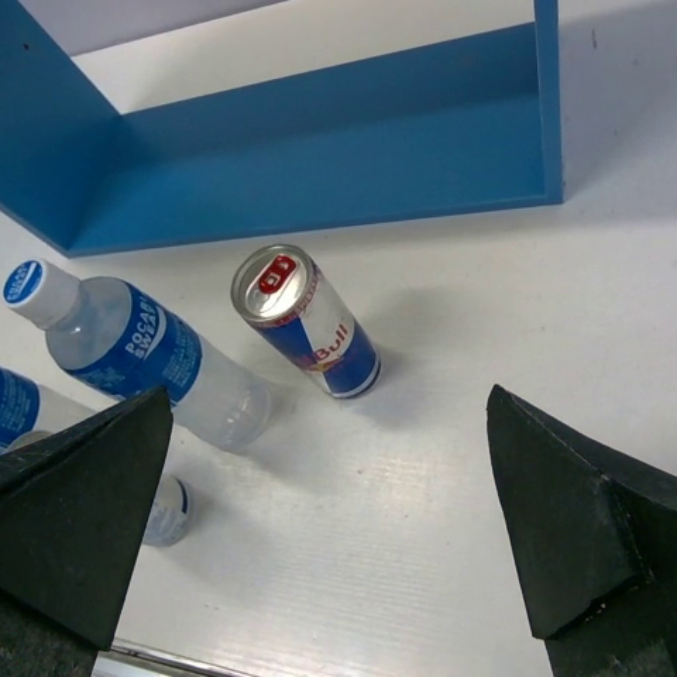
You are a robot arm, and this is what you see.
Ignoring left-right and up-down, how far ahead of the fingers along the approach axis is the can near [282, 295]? 134 mm
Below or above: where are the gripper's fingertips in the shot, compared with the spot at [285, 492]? Above
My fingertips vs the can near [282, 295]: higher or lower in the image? Lower
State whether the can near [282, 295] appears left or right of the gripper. Left
